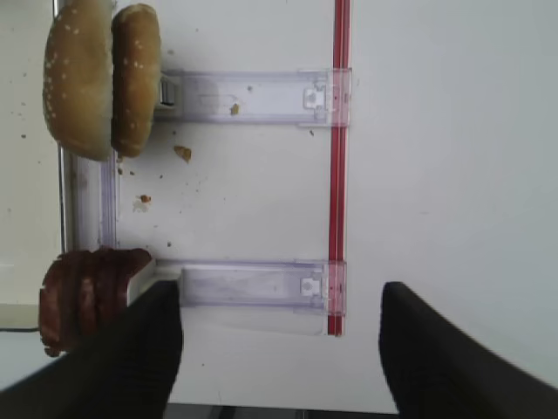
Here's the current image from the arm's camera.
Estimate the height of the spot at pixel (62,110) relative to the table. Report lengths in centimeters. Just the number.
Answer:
10.1
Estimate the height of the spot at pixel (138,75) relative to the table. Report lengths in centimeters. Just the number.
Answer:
8.3
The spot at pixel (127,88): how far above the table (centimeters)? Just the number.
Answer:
8.1
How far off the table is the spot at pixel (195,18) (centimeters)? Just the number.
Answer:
0.0
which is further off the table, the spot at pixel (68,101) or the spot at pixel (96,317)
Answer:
spot at pixel (68,101)
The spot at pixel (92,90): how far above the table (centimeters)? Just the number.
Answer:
10.3
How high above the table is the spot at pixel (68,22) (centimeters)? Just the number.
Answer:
10.2
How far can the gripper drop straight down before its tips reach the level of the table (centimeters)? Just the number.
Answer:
18.3
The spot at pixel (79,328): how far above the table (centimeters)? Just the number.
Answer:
6.1
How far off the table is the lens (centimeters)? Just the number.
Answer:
29.9
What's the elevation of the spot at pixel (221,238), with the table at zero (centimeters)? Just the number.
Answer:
0.0
